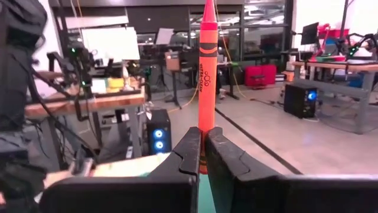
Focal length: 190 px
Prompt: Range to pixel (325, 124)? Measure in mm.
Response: Depth: 2680 millimeters.

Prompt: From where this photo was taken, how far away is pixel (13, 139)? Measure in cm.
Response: Looks like 32.4 centimeters.

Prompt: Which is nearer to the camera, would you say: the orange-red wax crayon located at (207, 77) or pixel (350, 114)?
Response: The orange-red wax crayon located at (207, 77).

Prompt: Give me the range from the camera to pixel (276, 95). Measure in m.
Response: 4.222 meters or so.

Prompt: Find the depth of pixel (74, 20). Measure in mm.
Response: Looks like 4477 millimeters.

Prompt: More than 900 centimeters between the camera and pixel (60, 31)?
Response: No

